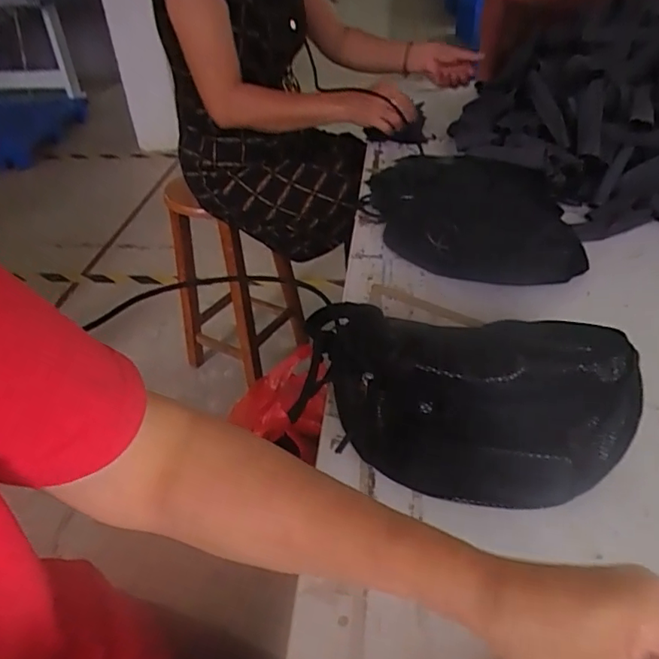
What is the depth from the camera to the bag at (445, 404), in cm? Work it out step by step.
Opposite edges: (300, 393), (639, 424)
True size across the view ~ 29.4 cm
Size in pixels = sqrt((639 - 300)**2 + (424 - 393)**2) = 340 px
Focal length ~ 550 px
Distance from the camera = focal length * true size / size in pixels = 550 * 29.4 / 340 = 47.6 cm
